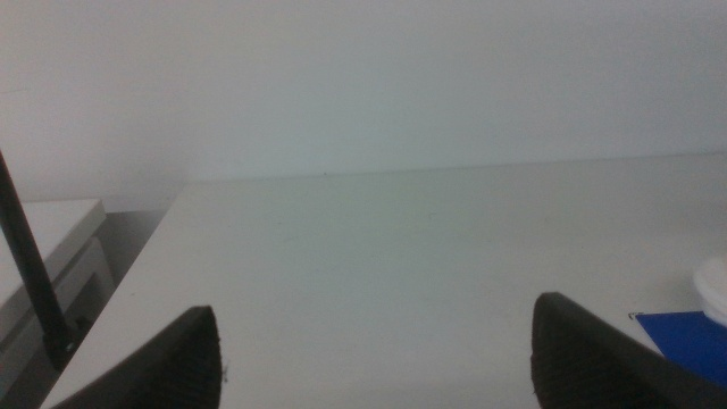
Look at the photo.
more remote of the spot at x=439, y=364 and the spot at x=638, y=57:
spot at x=638, y=57
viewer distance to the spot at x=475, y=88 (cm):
60
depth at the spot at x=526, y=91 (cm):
60
